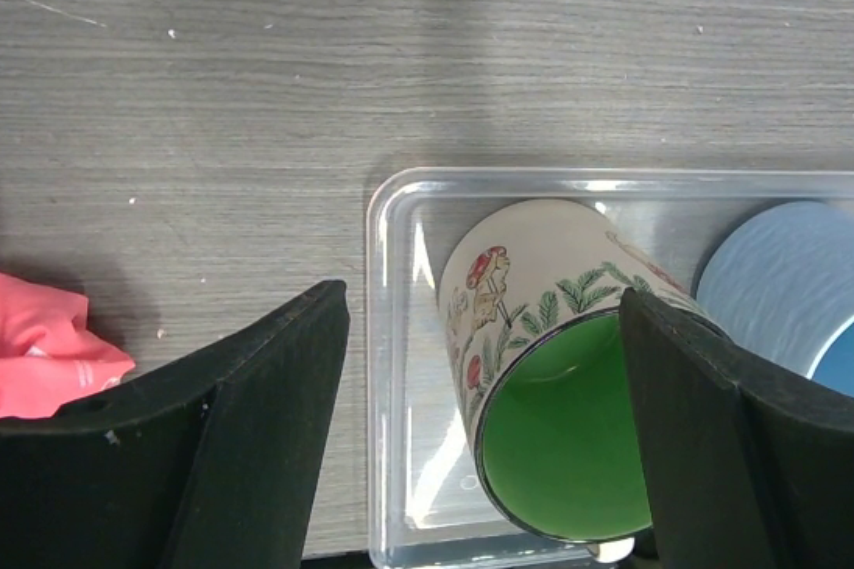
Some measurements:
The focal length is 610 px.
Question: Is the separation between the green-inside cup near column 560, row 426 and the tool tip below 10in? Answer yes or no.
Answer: yes

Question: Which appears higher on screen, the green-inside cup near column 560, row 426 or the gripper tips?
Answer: the gripper tips

